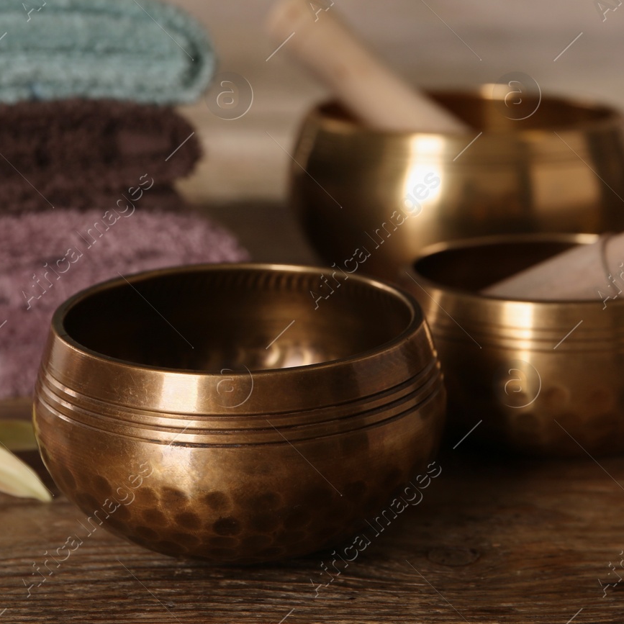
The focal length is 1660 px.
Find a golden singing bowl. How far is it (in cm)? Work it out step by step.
Location: (237, 409)
Edges: (33, 412), (445, 402)
Apparent size = √((445 - 33)² + (412 - 402)²) = 412 px
Actual size ≈ 10.9 cm
Depth = focal length × actual size / apparent size = 1660 × 10.9 / 412 = 43.9 cm
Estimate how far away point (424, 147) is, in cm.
61.6
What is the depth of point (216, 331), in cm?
52.8
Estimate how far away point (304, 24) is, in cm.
67.8
